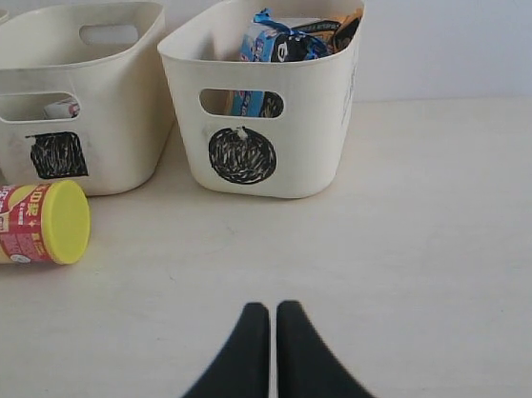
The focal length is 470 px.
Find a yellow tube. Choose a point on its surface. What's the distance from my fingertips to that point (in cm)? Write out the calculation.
Where the fingertips would meet: pixel (273, 333), depth ~ 12.0 cm
Yellow tube: pixel (23, 224), depth ~ 37.0 cm
Ahead = object depth - fingertip depth = 37.0 - 12.0 = 25.0 cm
Right of the fingertips ~ -19.6 cm
Down from the fingertips ~ -2.0 cm
Total distance = sqrt(ahead**2 + right**2 + down**2) = sqrt(25.0**2 + (-19.6)**2 + (-2.0)**2) = 31.8 cm
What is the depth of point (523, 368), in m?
0.30
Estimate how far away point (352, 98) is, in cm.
61.5
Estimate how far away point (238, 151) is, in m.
0.44
